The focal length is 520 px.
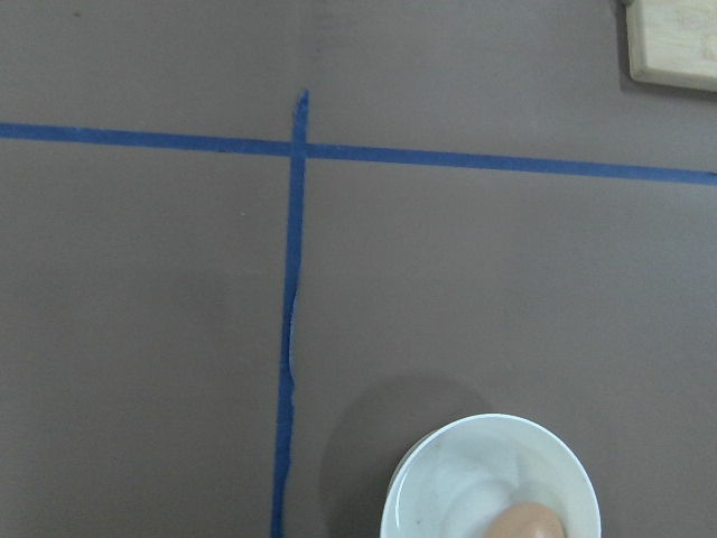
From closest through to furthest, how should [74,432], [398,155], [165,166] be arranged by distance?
[74,432] → [165,166] → [398,155]

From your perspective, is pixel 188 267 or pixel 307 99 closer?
pixel 188 267

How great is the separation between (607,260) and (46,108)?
1.220ft

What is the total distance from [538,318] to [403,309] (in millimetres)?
90

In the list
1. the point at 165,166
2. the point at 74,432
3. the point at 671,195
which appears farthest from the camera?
the point at 671,195

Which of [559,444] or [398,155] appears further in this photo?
[398,155]

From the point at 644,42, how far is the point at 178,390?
1.290 ft

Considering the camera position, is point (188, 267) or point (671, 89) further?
point (671, 89)

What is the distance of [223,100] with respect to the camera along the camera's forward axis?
33.2cm

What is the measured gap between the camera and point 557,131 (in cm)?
36.2

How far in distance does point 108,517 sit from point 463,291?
0.805 ft

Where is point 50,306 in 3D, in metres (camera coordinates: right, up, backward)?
(-0.177, -0.020, -0.300)

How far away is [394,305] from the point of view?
32.9 cm

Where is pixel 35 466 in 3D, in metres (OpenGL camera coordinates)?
(-0.179, -0.108, -0.287)

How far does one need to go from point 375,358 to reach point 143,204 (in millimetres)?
169

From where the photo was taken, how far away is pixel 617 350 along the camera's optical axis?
13.61 inches

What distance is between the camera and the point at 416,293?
0.332 metres

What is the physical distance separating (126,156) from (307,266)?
12.9cm

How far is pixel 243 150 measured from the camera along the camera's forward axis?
0.329m

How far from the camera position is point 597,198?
1.177 feet

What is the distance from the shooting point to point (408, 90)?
351 millimetres

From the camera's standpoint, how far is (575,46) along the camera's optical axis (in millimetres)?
374

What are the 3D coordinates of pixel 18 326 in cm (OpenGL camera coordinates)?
(-19.4, -3.1, -29.6)
